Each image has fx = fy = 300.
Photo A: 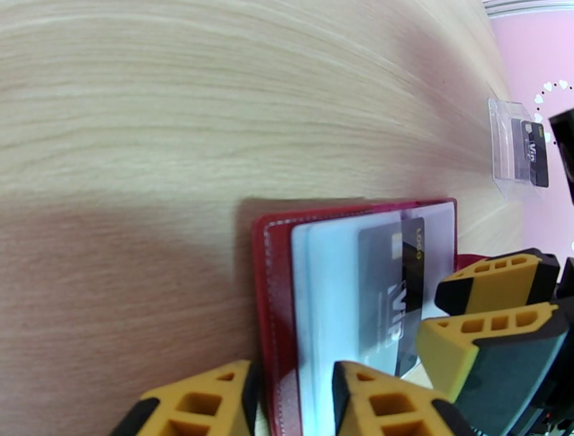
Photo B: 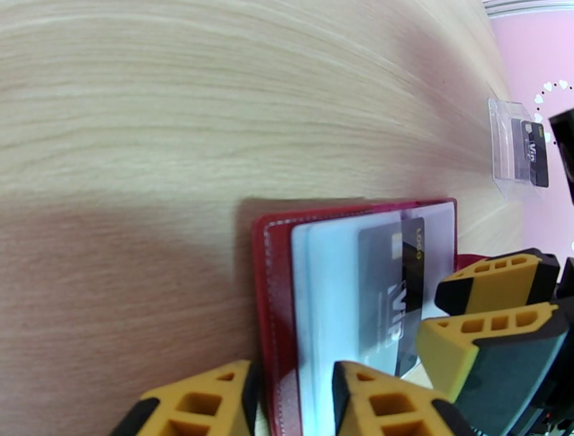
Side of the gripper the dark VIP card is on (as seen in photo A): right
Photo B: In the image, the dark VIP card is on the right.
